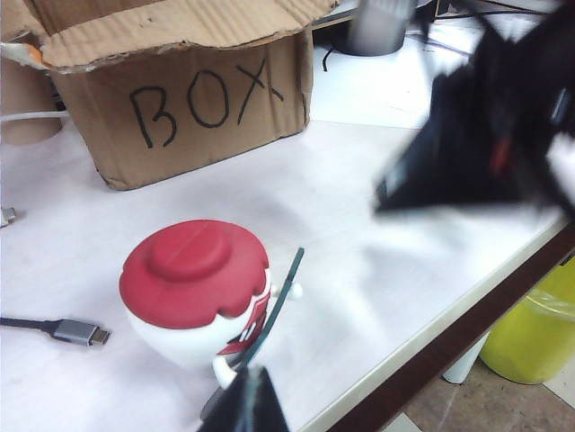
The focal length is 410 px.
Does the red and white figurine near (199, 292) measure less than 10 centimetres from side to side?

Yes

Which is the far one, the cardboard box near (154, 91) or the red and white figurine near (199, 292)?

The cardboard box

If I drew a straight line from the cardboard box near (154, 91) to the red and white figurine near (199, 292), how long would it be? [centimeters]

18.9 centimetres

